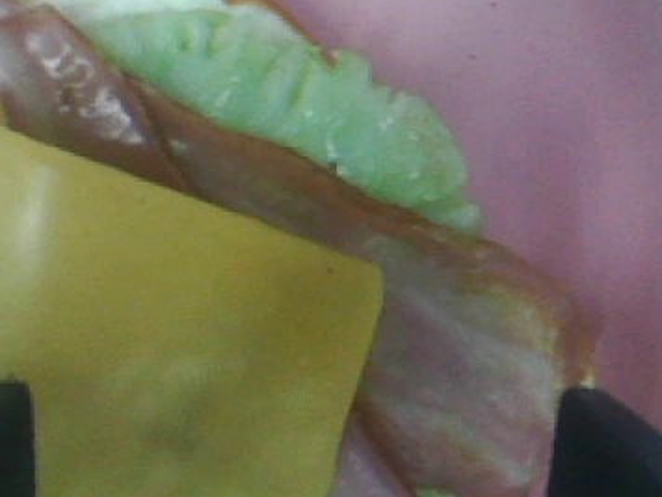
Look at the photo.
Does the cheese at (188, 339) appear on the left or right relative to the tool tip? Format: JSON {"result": "left"}
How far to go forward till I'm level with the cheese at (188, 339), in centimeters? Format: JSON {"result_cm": 1.3}
